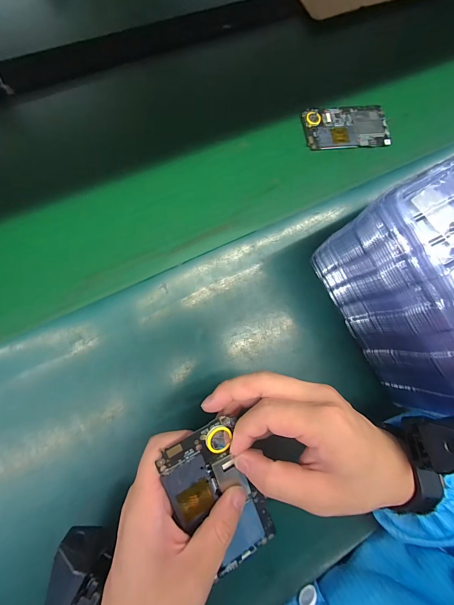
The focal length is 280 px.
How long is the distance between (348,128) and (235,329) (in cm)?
33.2

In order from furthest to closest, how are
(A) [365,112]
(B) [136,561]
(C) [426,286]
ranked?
1. (A) [365,112]
2. (C) [426,286]
3. (B) [136,561]

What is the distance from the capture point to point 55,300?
11.93 inches

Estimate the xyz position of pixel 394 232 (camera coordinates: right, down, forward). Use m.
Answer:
(0.126, -0.053, 0.209)

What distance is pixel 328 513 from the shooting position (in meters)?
0.192

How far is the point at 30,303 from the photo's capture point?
300mm

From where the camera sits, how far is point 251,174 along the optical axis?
1.198 ft

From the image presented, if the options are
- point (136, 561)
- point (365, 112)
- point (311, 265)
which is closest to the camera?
point (136, 561)

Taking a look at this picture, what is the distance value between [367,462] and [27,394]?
1.016 feet

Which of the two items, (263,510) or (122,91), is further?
(122,91)

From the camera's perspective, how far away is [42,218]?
32.8cm

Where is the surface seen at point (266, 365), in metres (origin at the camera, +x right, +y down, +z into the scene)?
(0.045, 0.072, 0.319)

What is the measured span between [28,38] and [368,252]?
0.632 meters

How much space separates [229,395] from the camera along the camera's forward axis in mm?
218

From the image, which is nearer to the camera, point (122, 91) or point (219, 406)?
point (219, 406)

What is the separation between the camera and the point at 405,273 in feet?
0.713

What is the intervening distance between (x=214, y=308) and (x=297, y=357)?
0.114 meters

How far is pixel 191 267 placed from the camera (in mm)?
317

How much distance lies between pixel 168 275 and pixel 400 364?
0.851 feet

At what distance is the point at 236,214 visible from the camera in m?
0.351

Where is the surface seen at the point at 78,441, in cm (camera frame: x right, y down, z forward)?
(-15.1, 14.2, 28.1)

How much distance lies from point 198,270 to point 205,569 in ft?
0.830

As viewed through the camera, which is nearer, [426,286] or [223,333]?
[426,286]
